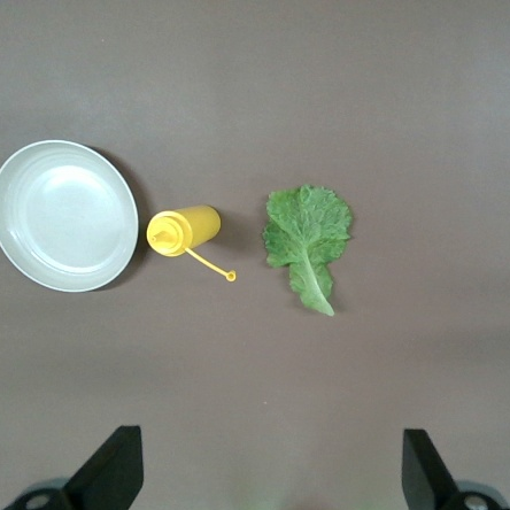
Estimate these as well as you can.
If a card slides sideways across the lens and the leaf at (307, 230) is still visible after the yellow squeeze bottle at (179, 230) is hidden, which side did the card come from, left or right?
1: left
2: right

1: left

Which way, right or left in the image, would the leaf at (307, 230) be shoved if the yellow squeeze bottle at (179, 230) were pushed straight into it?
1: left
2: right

2: right

